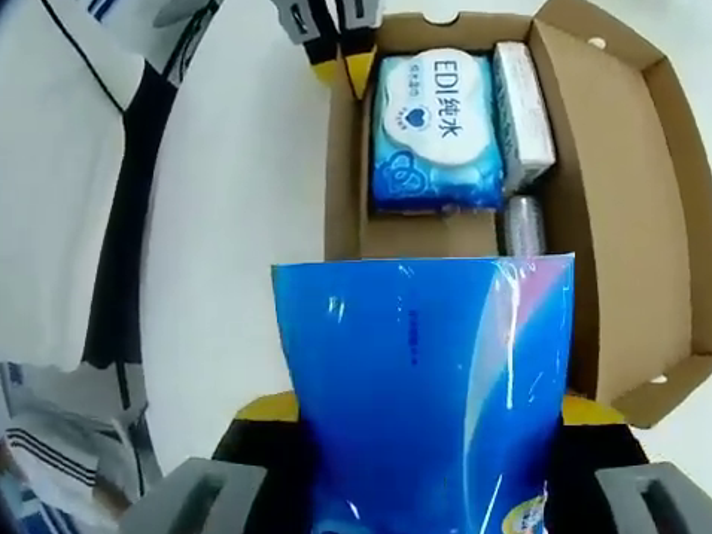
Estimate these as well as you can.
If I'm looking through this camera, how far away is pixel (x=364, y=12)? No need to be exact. About 17 centimeters.
